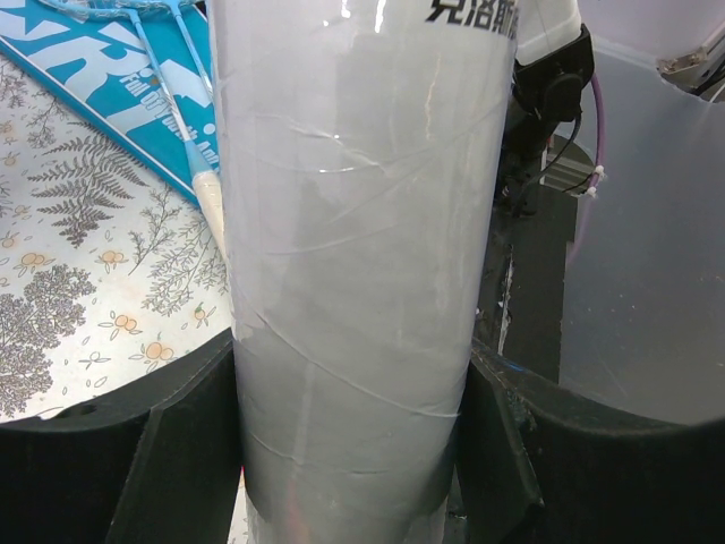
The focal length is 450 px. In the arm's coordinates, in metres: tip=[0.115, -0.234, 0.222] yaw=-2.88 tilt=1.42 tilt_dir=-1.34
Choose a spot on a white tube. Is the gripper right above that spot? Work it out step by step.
White tube: pixel (360, 108)
Where the gripper would land: (349, 329)
Offset right in the image ≈ -0.013 m (measured parallel to the ground, though from here the point appears right of the landing spot)
Offset up in the image ≈ -0.002 m
Image right, in the arm's axes = (cos(yaw), sin(yaw)) = (cos(-2.88), sin(-2.88)) = (-0.966, -0.259)
Image up, in the arm's axes = (-sin(yaw), cos(yaw)) = (0.259, -0.966)
Move = offset right · image right + offset up · image up = -0.013 · (-0.966, -0.259) + (-0.002) · (0.259, -0.966) = (0.012, 0.005) m
Target = tip + move = (0.115, -0.234) + (0.012, 0.005) = (0.127, -0.229) m
Distance to move = √(0.012² + 0.005²) = 0.013 m
Lined up (within 0.02 m)? 0.013 < 0.02, so yes
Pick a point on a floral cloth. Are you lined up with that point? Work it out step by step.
Floral cloth: pixel (114, 283)
Where the gripper would land: (349, 329)
Offset right in the image ≈ -0.161 m
Offset up in the image ≈ 0.115 m
Image right, in the arm's axes = (cos(yaw), sin(yaw)) = (cos(-2.88), sin(-2.88)) = (-0.966, -0.259)
Image up, in the arm's axes = (-sin(yaw), cos(yaw)) = (0.259, -0.966)
Move = offset right · image right + offset up · image up = -0.161 · (-0.966, -0.259) + 0.115 · (0.259, -0.966) = (0.185, -0.069) m
Target = tip + move = (0.115, -0.234) + (0.185, -0.069) = (0.300, -0.303) m
Distance to move = √(0.185² + (-0.069)²) = 0.197 m
Lined up (within 0.02 m)? 0.197 ≥ 0.02, so no
